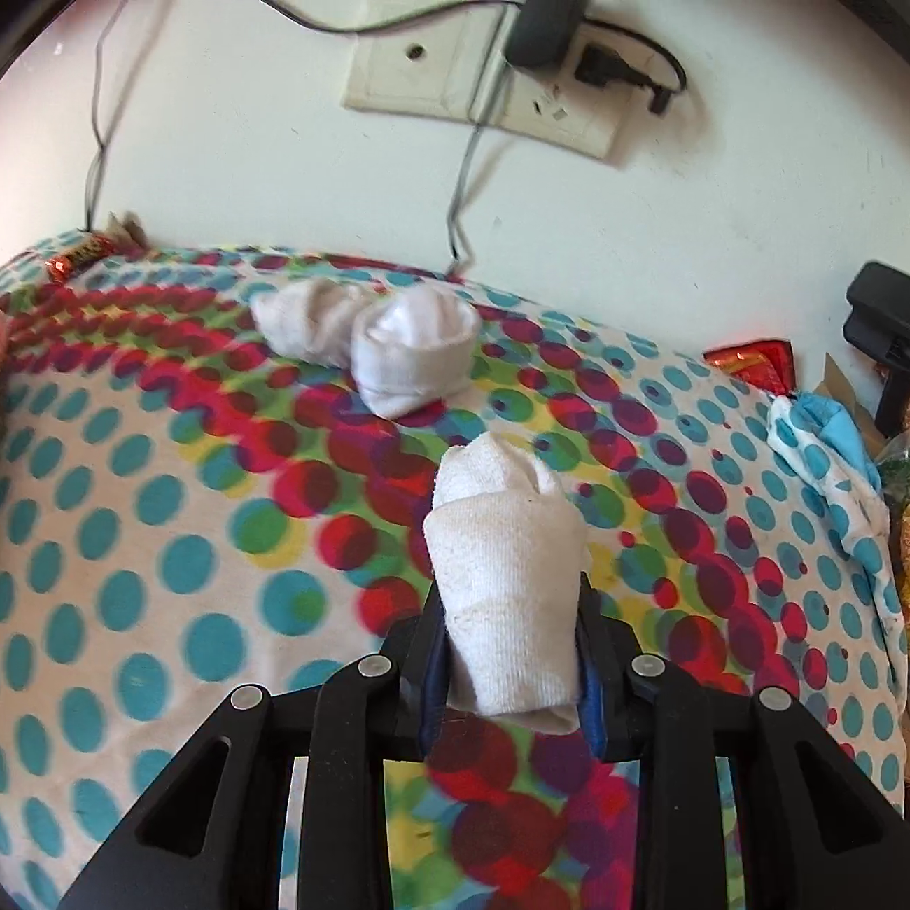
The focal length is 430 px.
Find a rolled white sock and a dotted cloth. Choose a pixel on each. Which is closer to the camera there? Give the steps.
Rolled white sock: pixel (505, 568), depth: about 8.8 cm
Dotted cloth: pixel (162, 560), depth: about 12.0 cm
Depths: 8.8 < 12.0
Closer to the camera: rolled white sock
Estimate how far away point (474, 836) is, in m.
0.10
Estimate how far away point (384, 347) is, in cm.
16.7
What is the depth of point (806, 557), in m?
0.21
